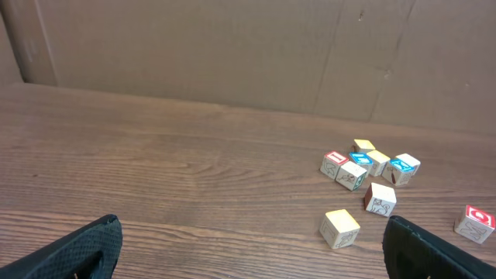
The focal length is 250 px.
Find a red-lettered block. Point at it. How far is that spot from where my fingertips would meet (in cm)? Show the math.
Where the fingertips would meet: pixel (246, 229), depth ≈ 9.5 cm
Red-lettered block: pixel (474, 222), depth ≈ 31.4 cm
Forward = object depth − fingertip depth = 31.4 − 9.5 = 21.9 cm
Right of the fingertips ≈ 28.5 cm
Down from the fingertips ≈ 6.9 cm
Distance = √(forward² + right² + down²) = √(21.9² + 28.5² + 6.9²) = 36.6 cm
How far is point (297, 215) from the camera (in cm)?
32.9
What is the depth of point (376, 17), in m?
0.515
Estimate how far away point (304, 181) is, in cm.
39.1
